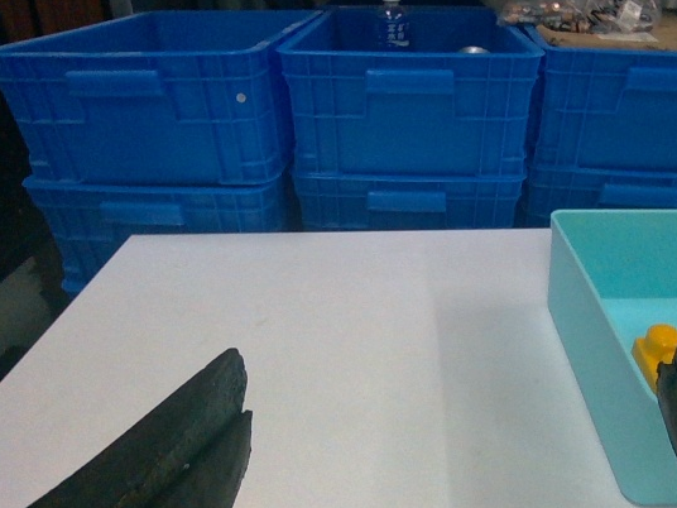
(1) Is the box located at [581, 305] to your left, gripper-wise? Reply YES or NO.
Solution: NO
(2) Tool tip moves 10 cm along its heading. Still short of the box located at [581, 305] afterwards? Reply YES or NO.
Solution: YES
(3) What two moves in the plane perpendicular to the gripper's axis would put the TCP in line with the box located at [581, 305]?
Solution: right by 12.1 cm, then down by 17.5 cm
